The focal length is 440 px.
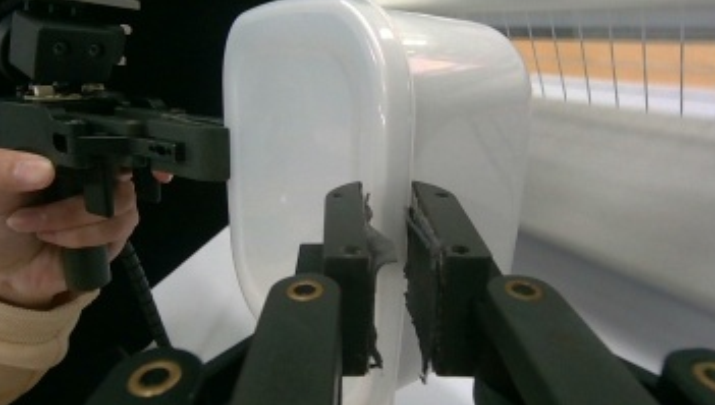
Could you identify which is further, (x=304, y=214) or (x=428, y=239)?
(x=304, y=214)

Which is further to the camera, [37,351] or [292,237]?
[37,351]

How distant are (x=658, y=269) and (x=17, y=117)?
0.370 m

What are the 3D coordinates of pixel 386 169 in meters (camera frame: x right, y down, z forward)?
(0.007, -0.008, 0.105)

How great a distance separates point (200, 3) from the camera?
1050mm

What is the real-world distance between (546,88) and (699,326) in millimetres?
279

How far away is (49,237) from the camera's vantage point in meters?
0.232

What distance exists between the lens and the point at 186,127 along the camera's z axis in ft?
0.611

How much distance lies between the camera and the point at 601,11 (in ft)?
0.615

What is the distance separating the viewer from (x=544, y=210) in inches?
14.24

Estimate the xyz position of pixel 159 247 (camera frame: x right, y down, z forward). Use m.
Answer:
(-0.532, 0.121, 1.182)

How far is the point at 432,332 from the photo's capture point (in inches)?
3.14

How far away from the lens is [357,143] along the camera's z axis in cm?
11.8

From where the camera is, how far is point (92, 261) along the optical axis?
248 mm

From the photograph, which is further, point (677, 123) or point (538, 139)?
point (538, 139)

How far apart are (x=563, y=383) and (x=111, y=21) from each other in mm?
267

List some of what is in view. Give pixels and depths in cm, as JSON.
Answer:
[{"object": "container", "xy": [367, 104], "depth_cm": 10.8}]

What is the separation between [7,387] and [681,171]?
491 millimetres
